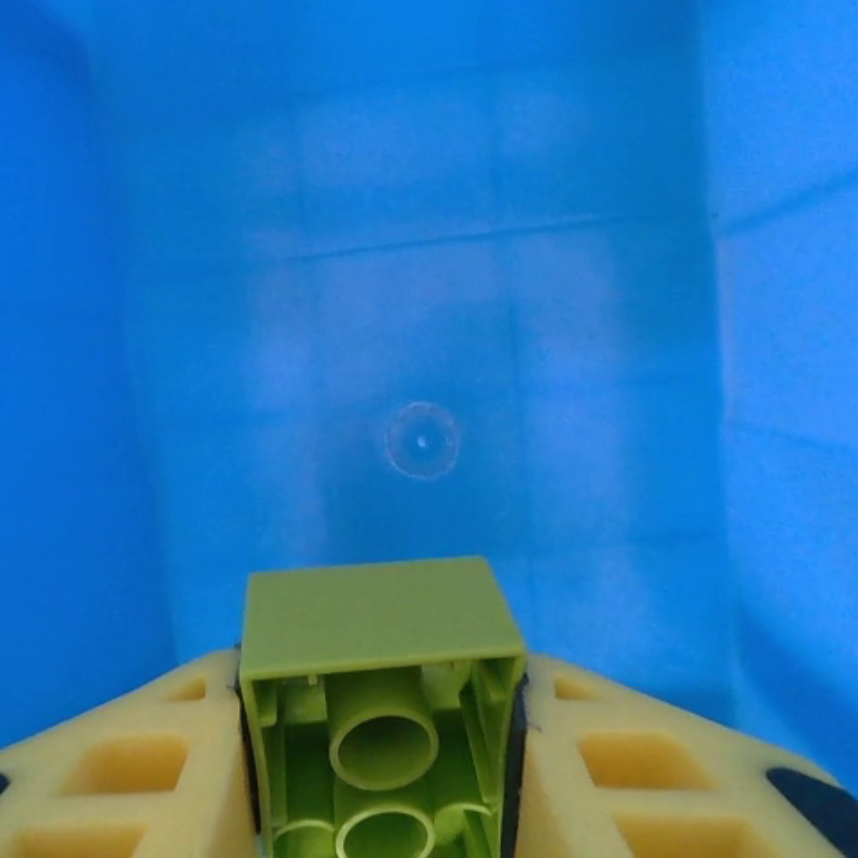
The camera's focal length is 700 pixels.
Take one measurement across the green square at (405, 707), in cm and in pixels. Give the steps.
True size ~ 2.9 cm
Opposite edges: (245, 707), (512, 707)
Apparent size = 512 - 245 = 267 px
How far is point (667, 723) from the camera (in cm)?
7.0
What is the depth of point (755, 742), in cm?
6.6
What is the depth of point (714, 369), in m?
0.143
